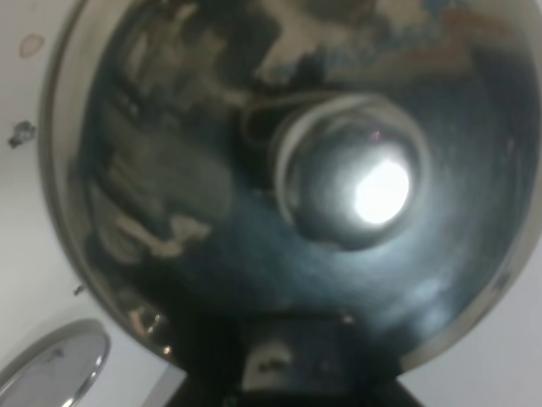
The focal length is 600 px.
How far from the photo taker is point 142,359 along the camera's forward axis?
457 mm

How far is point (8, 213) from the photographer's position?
0.223m

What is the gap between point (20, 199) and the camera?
0.733 ft

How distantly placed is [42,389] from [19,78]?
0.665ft

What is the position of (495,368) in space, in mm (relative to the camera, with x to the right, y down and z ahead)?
(186, 137, 509)

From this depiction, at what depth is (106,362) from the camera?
0.396m

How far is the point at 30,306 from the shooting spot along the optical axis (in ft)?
0.905

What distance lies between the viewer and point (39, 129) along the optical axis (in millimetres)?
209

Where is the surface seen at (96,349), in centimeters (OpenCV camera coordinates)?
(-10.3, 8.7, 35.9)

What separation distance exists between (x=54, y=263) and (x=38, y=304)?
0.082 feet

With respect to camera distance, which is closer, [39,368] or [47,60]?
[47,60]

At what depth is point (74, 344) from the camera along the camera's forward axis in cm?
32.9

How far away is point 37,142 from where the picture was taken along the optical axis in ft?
0.697

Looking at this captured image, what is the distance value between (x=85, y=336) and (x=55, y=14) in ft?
0.667

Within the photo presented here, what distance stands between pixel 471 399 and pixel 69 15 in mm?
466

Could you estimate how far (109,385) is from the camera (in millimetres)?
429

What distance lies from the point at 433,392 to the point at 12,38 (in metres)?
0.461

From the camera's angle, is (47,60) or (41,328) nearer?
(47,60)

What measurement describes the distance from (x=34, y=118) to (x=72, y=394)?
220 millimetres

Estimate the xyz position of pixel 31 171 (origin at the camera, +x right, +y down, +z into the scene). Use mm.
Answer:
(-87, -11, 219)
